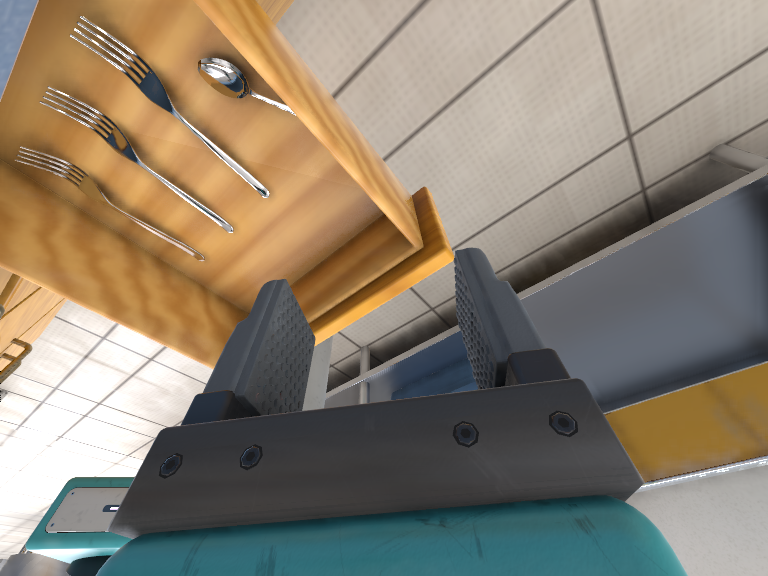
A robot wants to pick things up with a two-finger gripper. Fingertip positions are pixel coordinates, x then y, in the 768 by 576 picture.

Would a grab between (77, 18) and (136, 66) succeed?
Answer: No

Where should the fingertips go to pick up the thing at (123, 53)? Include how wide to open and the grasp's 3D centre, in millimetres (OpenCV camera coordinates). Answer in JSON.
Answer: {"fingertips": [[94, 61], [122, 24]], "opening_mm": 47, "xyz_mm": [-245, -217, 270]}

